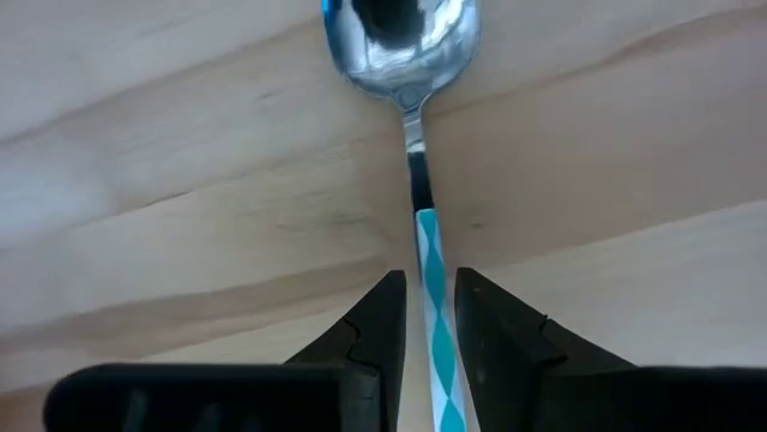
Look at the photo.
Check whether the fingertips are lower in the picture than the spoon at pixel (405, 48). yes
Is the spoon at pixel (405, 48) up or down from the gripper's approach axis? up
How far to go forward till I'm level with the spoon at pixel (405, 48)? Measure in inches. 0.3
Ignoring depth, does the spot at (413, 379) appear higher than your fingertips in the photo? no
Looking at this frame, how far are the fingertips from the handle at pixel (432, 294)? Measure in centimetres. 0.8
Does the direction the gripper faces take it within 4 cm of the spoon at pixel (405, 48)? no
